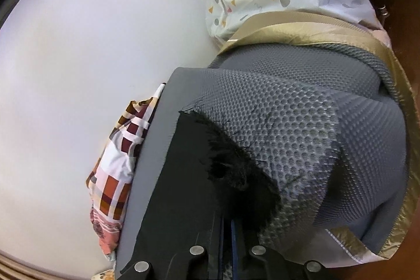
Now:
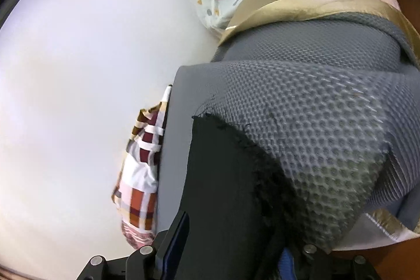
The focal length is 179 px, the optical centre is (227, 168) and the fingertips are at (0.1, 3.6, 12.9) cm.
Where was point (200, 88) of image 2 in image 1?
[192, 90]
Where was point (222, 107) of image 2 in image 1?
[208, 107]
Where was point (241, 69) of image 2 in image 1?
[231, 77]
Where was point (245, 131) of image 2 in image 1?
[224, 128]
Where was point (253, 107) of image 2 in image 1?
[235, 109]
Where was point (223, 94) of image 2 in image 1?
[211, 96]
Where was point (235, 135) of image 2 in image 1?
[214, 131]
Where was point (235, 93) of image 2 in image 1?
[222, 97]
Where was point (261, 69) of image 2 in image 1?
[248, 79]
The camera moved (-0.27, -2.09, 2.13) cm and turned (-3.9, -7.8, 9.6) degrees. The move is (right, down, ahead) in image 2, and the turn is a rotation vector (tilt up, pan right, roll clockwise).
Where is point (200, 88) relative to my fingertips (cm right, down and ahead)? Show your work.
In image 1: (192, 90)
Lens distortion: small
With the camera's turn undone = (192, 90) rotated by (3.9, 7.8, -9.6) degrees = (202, 82)
Parallax in y = 82 - 88 = -6 px, too small to triangulate
Depth ≈ 26.9 cm
Right of the camera ≈ -4.3 cm
Down from the camera ≈ -13.0 cm
From the fingertips = (right, down, depth) - fingertips = (-4.3, -13.0, 26.9) - (0.1, 3.6, 12.9) = (-4.4, -16.6, 14.0) cm
If I closed now, would that point be between the fingertips? no
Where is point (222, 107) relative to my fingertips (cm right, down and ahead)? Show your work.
In image 1: (208, 107)
Lens distortion: small
With the camera's turn undone = (208, 107) rotated by (3.9, 7.8, -9.6) degrees = (221, 96)
Parallax in y = 96 - 107 = -11 px
Pixels from centre = 96 - 168 = -72 px
Depth = (focal length · move down - pixels from centre · move ahead) / parallax = (179 · (-2.09) - (-72) · 2.13) / (-11) = (-374.11 - (-153.36)) / (-11) = -220.75 / (-11) = 20.1 cm
Right of the camera ≈ -0.6 cm
Down from the camera ≈ -7.1 cm
From the fingertips = (right, down, depth) - fingertips = (-0.6, -7.1, 20.1) - (0.1, 3.6, 12.9) = (-0.7, -10.7, 7.2) cm
If I closed now, would that point be between the fingertips? no
